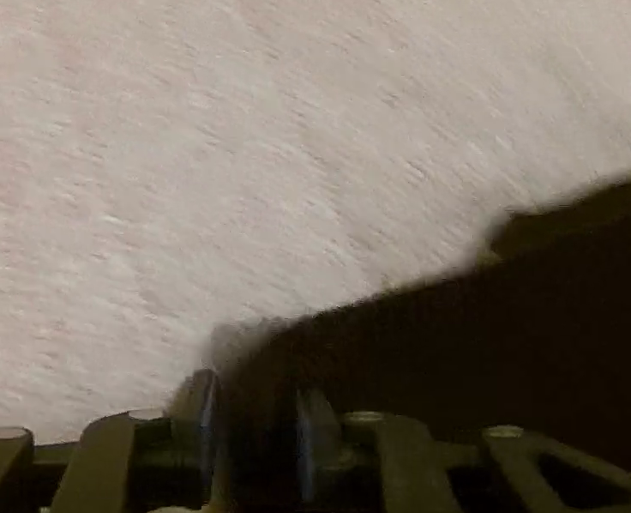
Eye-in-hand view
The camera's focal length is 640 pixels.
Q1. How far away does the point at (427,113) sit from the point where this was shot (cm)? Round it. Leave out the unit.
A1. 20

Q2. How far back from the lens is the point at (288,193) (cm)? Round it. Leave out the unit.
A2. 17

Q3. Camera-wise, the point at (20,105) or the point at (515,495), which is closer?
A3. point at (515,495)

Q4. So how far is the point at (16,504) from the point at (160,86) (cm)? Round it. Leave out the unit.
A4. 12

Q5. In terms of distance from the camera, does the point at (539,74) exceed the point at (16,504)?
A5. yes

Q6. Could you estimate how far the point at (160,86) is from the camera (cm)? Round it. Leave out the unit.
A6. 17

